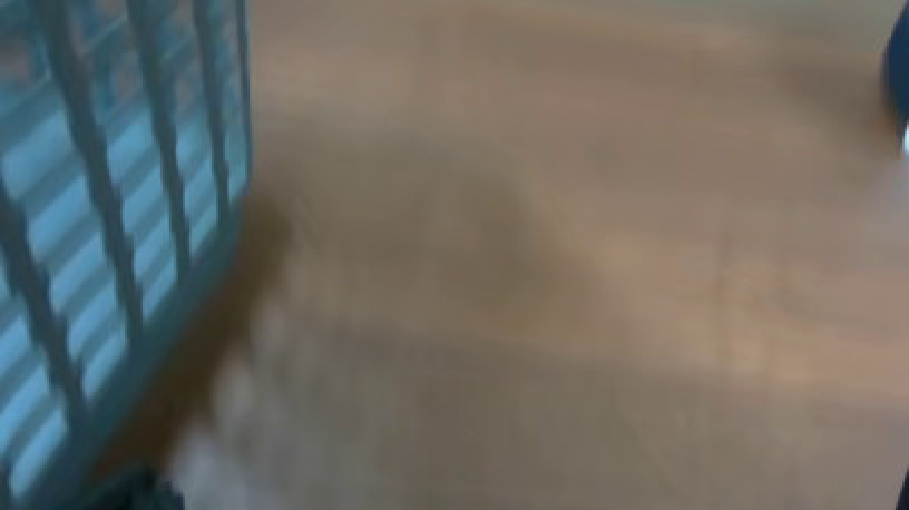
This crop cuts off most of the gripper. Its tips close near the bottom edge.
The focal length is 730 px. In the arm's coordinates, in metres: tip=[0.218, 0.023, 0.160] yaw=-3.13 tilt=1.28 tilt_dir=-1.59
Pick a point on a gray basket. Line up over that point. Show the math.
Gray basket: pixel (36, 148)
Where the gripper would land: below the picture
Error right in the picture ~ -0.126 m
Error up in the picture ~ 0.104 m
Picture right, in the arm's axes = (cos(yaw), sin(yaw)) = (cos(-3.13), sin(-3.13)) = (-1.000, -0.012)
Picture up, in the arm's axes = (-sin(yaw), cos(yaw)) = (0.012, -1.000)
Move = error right * picture right + error up * picture up = -0.126 * (-1.000, -0.012) + 0.104 * (0.012, -1.000) = (0.127, -0.102) m
Goal = tip + move = (0.218, 0.023) + (0.127, -0.102) = (0.345, -0.079) m
Length of the move = sqrt(0.127**2 + (-0.102)**2) = 0.163 m
Lined up to begin with (within 0.02 m)? 0.163 >= 0.02, so no
